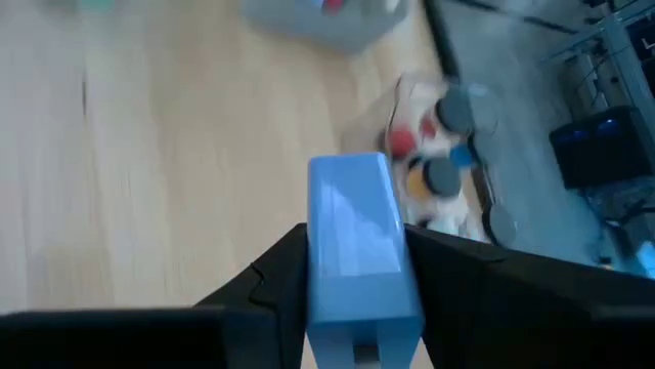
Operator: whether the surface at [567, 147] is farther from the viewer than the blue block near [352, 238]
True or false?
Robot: True.
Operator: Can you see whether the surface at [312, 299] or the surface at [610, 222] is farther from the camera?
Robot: surface at [610, 222]
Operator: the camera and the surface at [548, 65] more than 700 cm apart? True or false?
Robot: False.
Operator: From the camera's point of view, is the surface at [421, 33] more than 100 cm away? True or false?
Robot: False.
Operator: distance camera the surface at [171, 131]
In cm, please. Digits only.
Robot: 29.8
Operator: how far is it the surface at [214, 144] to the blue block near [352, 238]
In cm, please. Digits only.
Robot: 26.2
